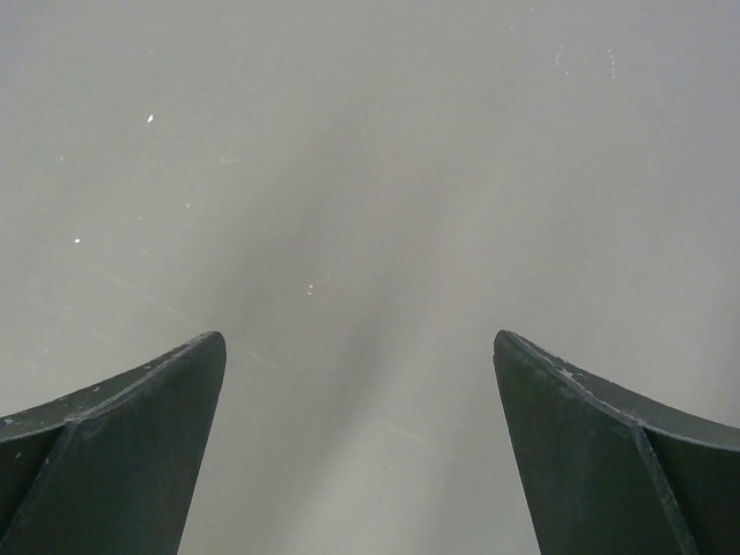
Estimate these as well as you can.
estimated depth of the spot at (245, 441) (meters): 0.298
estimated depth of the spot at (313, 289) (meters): 0.324
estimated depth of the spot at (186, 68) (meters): 0.355
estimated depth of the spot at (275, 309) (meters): 0.319
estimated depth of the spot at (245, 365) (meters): 0.308
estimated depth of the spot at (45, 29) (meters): 0.352
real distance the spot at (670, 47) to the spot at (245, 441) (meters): 0.484
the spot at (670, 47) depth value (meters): 0.402
